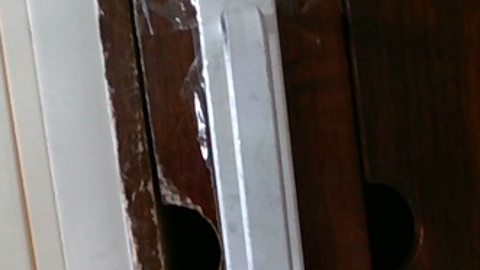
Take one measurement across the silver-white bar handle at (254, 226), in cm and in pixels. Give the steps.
Real size ≈ 2.9 cm
Edges: (221, 231), (297, 222)
Apparent size = sqrt((297 - 221)^2 + (231 - 222)^2) = 77 px
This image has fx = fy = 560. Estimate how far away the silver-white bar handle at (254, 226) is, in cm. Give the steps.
Depth = focal length * real size / apparent size = 560 * 2.9 / 77 = 21.1 cm
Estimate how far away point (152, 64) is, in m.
0.214
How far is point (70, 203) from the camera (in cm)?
22.9
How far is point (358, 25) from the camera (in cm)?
22.2
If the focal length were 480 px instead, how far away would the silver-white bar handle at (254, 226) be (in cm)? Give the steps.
Depth = focal length * real size / apparent size = 480 * 2.9 / 77 = 18.1 cm
